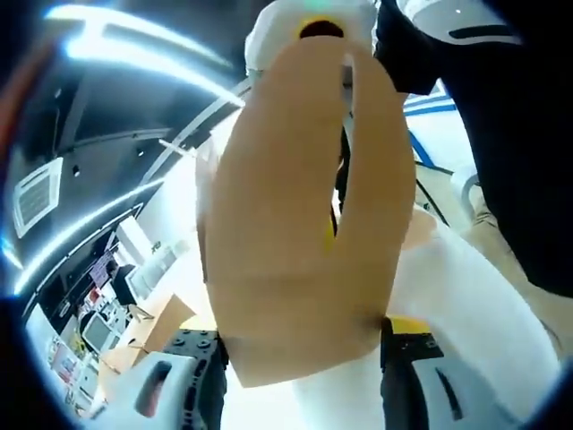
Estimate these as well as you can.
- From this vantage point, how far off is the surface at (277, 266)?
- 2.8 in
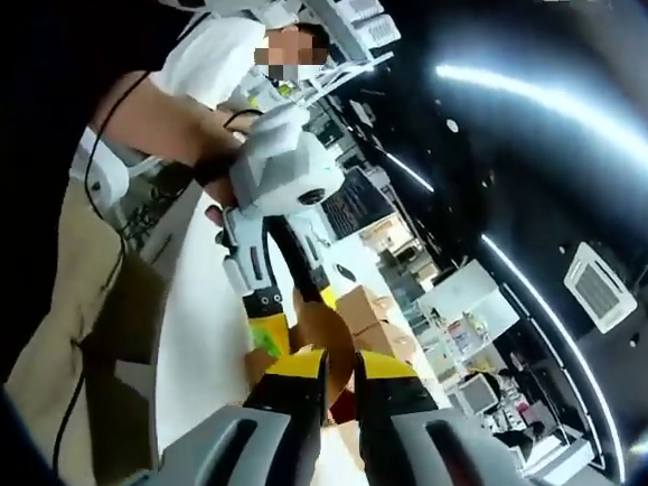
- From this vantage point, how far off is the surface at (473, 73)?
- 59.7 in
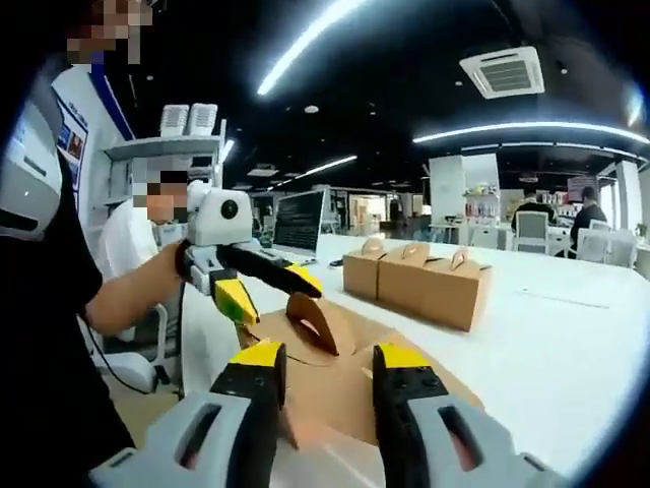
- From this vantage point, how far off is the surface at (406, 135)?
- 145.1 in
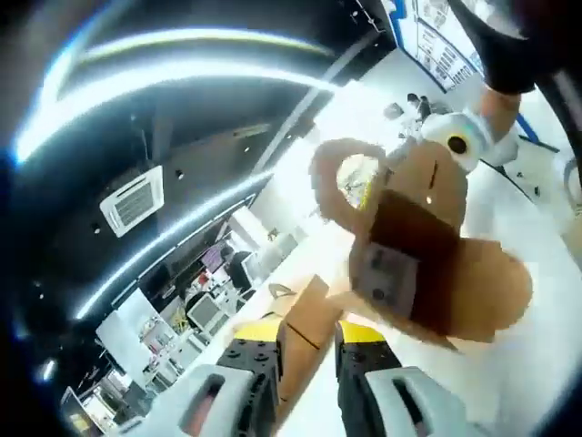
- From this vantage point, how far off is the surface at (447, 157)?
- 6.1 in
